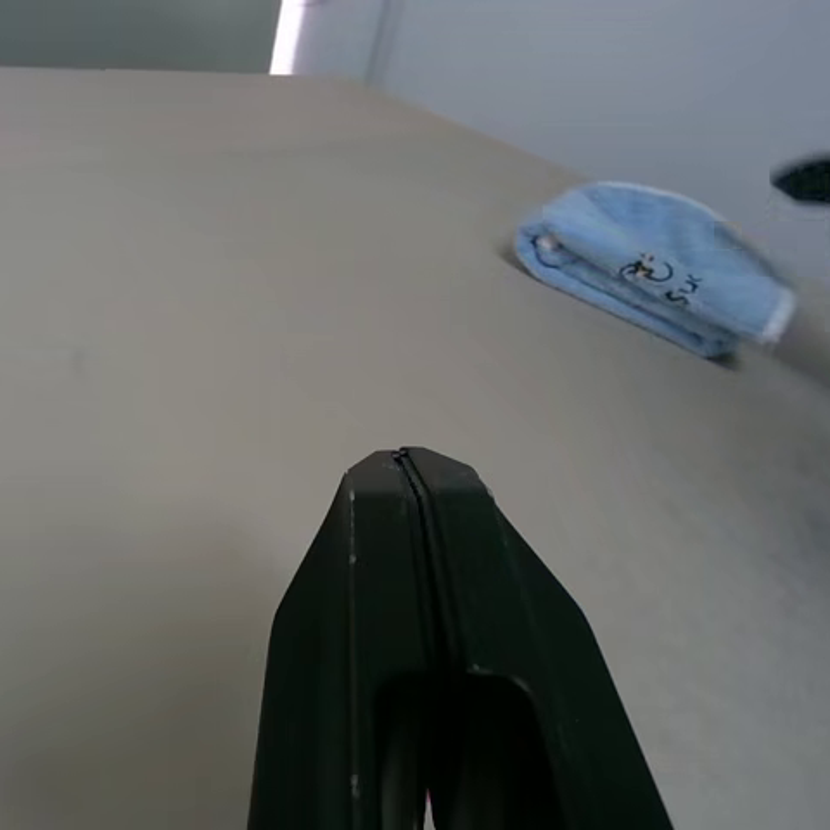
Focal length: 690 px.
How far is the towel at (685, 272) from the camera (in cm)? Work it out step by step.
Physical size ≈ 15.0 cm
Opposite edges: (544, 207), (789, 321)
Size in pixels = √((789 - 544)² + (321 - 207)²) = 270 px
Distance from the camera = focal length × physical size / size in pixels = 690 × 15.0 / 270 = 38.3 cm
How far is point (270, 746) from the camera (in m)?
0.06
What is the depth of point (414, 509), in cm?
7.3
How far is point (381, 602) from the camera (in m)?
0.06
